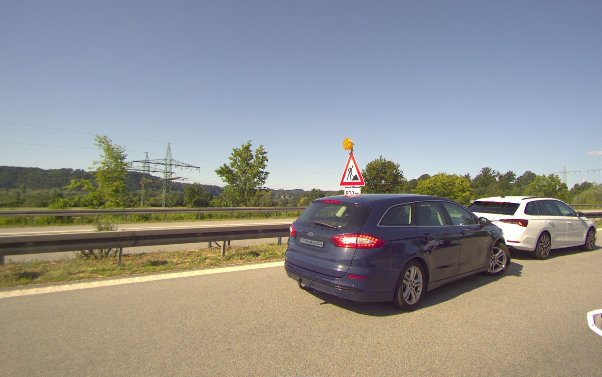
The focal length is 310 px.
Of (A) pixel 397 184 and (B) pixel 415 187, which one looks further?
(B) pixel 415 187

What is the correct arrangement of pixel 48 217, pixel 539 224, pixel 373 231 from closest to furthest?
pixel 373 231 < pixel 539 224 < pixel 48 217

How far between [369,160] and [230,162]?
2132 centimetres

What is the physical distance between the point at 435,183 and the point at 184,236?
43654mm

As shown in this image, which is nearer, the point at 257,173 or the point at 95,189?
the point at 95,189

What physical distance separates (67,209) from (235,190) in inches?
487

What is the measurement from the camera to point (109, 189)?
19.7 m

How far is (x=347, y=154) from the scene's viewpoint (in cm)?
959

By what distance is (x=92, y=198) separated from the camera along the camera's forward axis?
21022mm

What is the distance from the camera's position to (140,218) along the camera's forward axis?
57.5 feet

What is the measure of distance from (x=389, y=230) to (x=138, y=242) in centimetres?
452

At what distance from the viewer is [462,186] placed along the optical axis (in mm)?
42874

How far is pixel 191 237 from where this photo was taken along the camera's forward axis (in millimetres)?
6201

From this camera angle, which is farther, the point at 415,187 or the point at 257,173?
the point at 415,187

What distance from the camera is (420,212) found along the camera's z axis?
498 centimetres

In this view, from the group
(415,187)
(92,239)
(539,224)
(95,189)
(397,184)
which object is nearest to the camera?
(92,239)

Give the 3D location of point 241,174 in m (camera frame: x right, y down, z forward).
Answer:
(-5.23, -1.30, 26.34)

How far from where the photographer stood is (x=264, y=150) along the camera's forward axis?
27955 millimetres

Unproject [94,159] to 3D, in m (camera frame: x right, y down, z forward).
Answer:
(-13.45, -1.92, 19.89)

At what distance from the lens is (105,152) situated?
20192 millimetres

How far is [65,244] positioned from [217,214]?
56.1 ft

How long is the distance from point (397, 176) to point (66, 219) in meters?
34.6

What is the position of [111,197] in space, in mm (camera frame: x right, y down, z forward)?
(-13978, 463, 22536)
